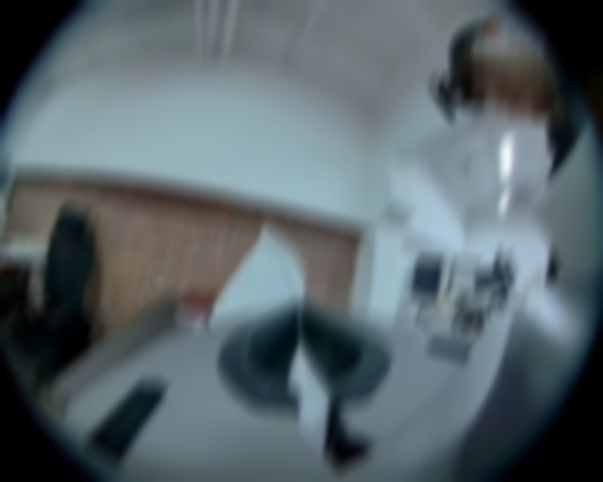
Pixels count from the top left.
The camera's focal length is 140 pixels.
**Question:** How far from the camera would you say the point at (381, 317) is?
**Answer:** about 1071 millimeters

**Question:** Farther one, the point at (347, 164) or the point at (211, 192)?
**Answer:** the point at (347, 164)

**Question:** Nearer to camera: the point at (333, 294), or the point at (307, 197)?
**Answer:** the point at (307, 197)

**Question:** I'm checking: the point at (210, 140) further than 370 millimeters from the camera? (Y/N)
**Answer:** Y

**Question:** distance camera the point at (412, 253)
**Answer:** about 1619 millimeters

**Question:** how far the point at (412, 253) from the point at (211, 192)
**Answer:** about 2266 millimeters

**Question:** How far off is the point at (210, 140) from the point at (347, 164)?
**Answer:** about 1064 millimeters

